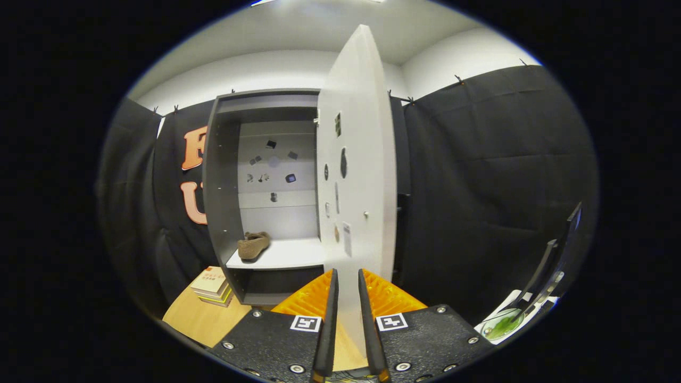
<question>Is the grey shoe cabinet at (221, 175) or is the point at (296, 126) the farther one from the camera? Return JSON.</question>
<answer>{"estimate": "point at (296, 126)"}</answer>
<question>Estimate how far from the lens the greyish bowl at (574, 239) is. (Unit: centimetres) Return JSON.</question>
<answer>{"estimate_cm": null}</answer>
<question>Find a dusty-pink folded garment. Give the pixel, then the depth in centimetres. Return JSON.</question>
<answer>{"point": null, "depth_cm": null}</answer>
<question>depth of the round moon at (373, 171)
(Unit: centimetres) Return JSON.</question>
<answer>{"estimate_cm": null}</answer>
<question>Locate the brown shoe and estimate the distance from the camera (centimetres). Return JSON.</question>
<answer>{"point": [253, 245], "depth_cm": 46.5}</answer>
